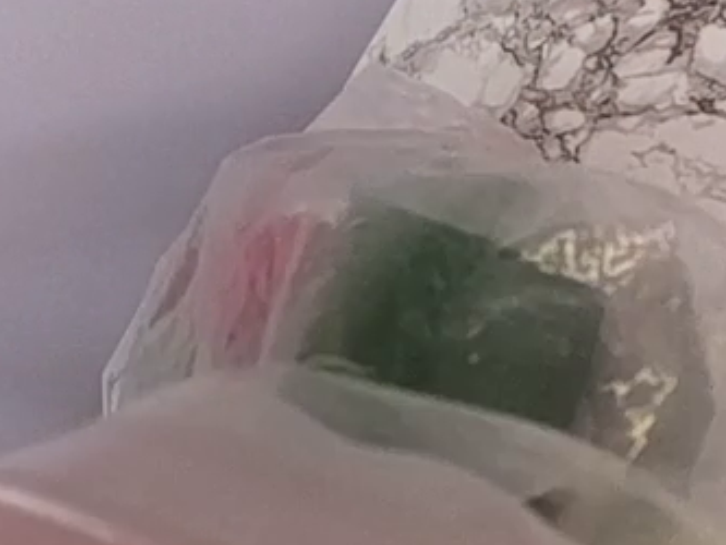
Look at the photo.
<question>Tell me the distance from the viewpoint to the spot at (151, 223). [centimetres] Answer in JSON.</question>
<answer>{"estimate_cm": 60.1}</answer>
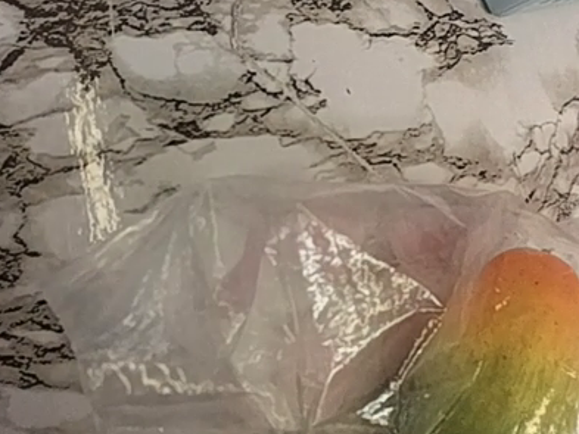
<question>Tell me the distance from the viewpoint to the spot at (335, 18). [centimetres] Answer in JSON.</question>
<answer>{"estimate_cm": 16.4}</answer>
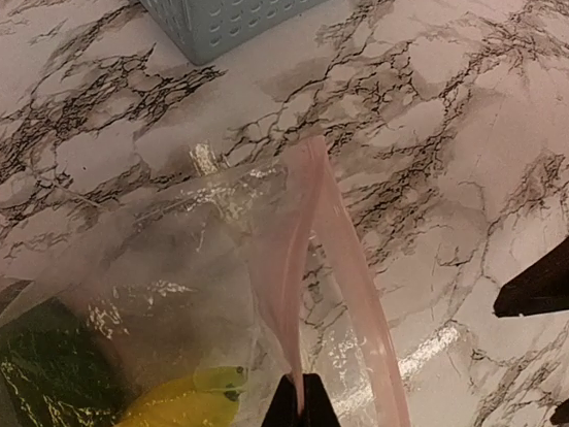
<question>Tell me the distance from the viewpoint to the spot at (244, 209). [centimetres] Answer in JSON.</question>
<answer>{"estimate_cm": 20.4}</answer>
